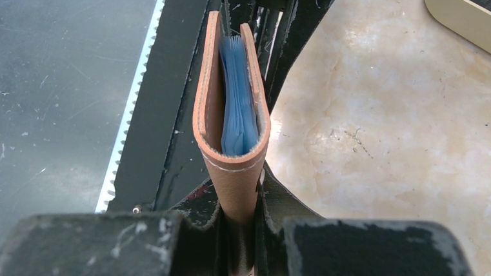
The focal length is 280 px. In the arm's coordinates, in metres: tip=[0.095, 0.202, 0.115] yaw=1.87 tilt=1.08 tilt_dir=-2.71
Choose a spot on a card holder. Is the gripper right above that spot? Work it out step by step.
Card holder: pixel (233, 115)
Going straight down, the gripper lands at: (275, 168)
Offset right in the image ≈ 0.013 m (measured parallel to the ground, though from here the point appears left of the landing spot)
Offset up in the image ≈ 0.009 m
Image right, in the arm's axes = (cos(yaw), sin(yaw)) = (cos(1.87), sin(1.87)) = (-0.295, 0.956)
Image up, in the arm's axes = (-sin(yaw), cos(yaw)) = (-0.956, -0.295)
Move = offset right × image right + offset up × image up = 0.013 × (-0.295, 0.956) + 0.009 × (-0.956, -0.295) = (-0.012, 0.010) m
Goal = tip + move = (0.095, 0.202) + (-0.012, 0.010) = (0.083, 0.212) m
Length of the move = √((-0.012)² + 0.010²) = 0.016 m
Lined up (within 0.02 m)? 0.016 < 0.02, so yes
